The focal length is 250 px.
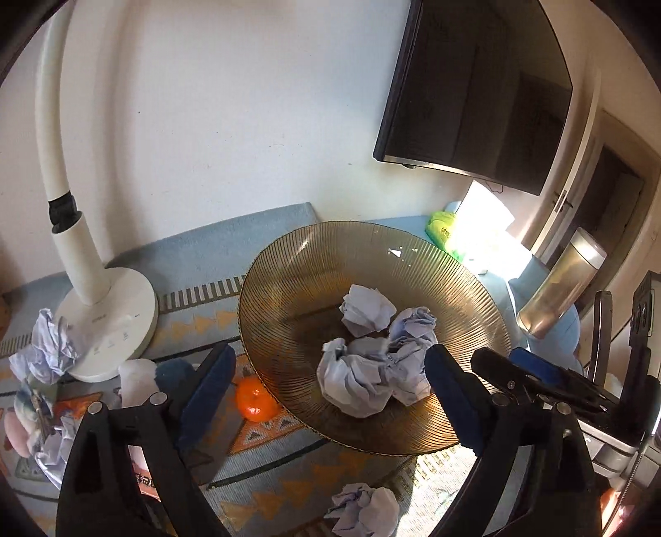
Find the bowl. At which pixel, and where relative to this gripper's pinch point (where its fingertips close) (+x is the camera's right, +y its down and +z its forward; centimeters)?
[288, 264], offset (-4.2, -4.7, 14.2)

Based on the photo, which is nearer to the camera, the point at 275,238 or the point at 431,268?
the point at 431,268

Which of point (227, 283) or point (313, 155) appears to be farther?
point (313, 155)

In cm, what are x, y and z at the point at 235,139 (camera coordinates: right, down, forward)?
(-11.3, -16.8, 26.5)

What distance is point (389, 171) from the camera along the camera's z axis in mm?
432

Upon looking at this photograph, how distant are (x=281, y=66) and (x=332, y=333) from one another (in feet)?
1.06

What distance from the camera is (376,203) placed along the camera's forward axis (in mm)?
471

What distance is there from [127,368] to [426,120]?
41.7cm

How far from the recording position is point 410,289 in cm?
31.9

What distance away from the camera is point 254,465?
156 mm

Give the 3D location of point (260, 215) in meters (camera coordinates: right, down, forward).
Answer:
(-0.099, -0.088, 0.357)

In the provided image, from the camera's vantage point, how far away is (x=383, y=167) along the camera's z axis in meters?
0.42

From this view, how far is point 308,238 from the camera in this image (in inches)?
11.35

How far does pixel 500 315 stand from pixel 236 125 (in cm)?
37.8

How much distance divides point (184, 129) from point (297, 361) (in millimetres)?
284

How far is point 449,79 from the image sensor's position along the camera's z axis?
0.740ft

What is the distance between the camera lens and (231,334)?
0.25 metres

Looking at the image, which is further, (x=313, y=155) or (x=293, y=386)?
(x=313, y=155)
